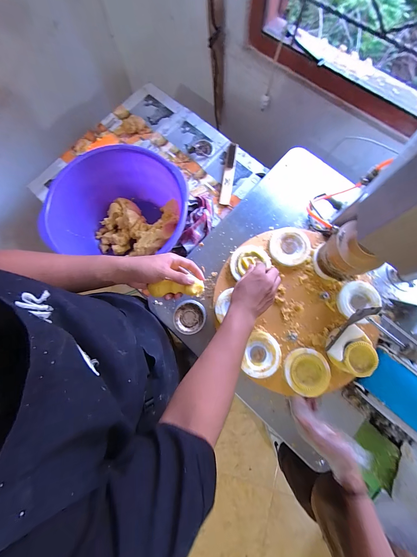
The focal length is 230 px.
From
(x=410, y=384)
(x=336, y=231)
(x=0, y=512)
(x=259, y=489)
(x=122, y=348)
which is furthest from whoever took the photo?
(x=259, y=489)

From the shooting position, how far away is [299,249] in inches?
22.68

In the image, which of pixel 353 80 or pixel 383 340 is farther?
pixel 353 80

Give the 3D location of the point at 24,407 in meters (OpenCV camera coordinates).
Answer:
(-0.114, 0.080, 0.147)

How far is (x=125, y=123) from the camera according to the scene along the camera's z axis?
2.531 ft

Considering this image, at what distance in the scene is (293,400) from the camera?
0.505 metres

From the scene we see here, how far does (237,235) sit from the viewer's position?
0.650 metres

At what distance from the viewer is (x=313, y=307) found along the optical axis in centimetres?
55.8

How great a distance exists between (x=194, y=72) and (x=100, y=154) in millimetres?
1147

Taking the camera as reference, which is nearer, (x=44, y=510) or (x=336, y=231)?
(x=44, y=510)

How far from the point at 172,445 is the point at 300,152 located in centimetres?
77.1

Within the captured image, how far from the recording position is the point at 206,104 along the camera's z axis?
41.76 inches

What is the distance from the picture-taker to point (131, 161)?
0.629m

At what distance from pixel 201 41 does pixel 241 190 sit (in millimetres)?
937

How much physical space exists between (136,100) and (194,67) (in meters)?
0.742

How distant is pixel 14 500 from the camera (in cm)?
13.5

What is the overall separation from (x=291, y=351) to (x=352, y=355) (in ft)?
0.419

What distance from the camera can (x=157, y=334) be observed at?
479 mm

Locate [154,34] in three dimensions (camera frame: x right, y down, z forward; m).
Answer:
(-0.252, -1.139, 1.043)

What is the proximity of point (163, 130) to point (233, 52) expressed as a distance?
333 mm

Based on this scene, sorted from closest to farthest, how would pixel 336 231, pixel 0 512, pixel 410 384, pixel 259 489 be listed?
pixel 0 512
pixel 336 231
pixel 410 384
pixel 259 489

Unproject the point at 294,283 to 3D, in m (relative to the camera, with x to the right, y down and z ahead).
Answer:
(0.216, 0.011, 0.570)

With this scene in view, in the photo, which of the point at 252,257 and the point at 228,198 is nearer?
the point at 252,257
